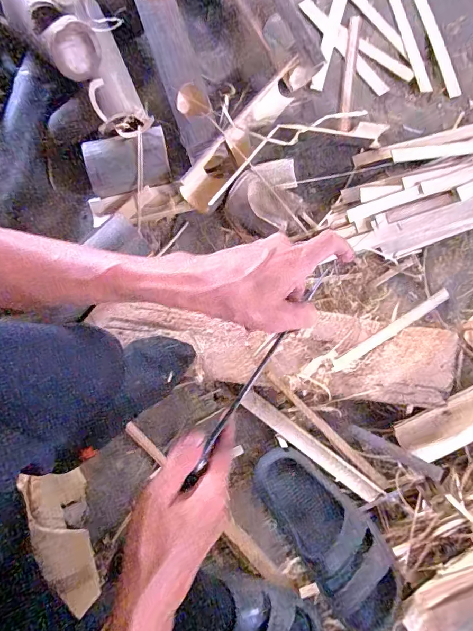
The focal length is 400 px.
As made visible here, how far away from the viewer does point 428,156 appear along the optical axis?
0.657 meters

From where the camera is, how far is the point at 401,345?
59.1 cm

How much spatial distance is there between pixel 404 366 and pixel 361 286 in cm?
14.4

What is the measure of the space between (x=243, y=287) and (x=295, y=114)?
21.45 inches

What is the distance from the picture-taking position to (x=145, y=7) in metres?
0.681

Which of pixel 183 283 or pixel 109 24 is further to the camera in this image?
pixel 109 24

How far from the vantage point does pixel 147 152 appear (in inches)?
24.86

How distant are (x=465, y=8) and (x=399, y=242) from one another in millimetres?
508

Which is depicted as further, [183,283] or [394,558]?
[394,558]

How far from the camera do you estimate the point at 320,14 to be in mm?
738

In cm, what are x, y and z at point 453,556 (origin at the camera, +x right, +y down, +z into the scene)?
(28.6, 31.8, 51.4)

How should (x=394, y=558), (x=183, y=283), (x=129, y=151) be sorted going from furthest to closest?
1. (x=129, y=151)
2. (x=394, y=558)
3. (x=183, y=283)

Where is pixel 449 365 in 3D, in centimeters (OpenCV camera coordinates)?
(30.8, 7.2, 56.6)

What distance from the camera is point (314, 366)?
56.7 centimetres

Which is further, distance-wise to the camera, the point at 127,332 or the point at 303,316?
the point at 127,332

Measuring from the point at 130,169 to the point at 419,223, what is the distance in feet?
1.542

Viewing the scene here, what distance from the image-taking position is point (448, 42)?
0.740 metres

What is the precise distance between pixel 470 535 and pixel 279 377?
319 mm

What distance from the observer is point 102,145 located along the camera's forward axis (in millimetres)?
640

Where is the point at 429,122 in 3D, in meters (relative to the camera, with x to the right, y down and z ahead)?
(0.342, -0.340, 0.702)

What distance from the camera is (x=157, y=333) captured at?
0.586 meters

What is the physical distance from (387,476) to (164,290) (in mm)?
451

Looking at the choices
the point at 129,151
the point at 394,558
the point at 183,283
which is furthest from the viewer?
the point at 129,151
